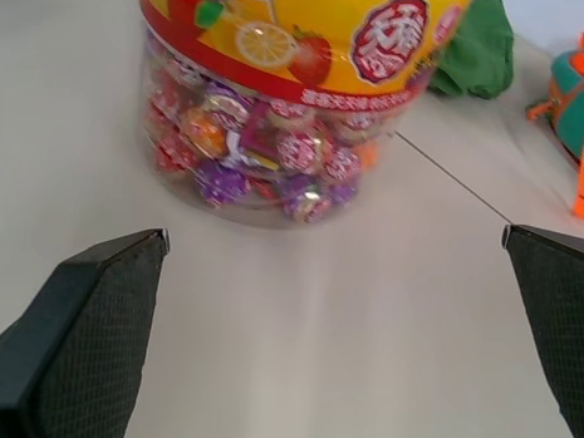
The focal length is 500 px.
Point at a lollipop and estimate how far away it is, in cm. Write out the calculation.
Location: (219, 185)
Endpoints: (196, 174), (240, 196)
Apparent size = √((240 - 196)² + (196 - 174)²) = 49 px
Physical size ≈ 2.3 cm
Depth = focal length · physical size / apparent size = 500 · 2.3 / 49 = 23.5 cm
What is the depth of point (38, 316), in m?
0.064
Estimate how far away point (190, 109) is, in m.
0.211
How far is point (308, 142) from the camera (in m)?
0.216
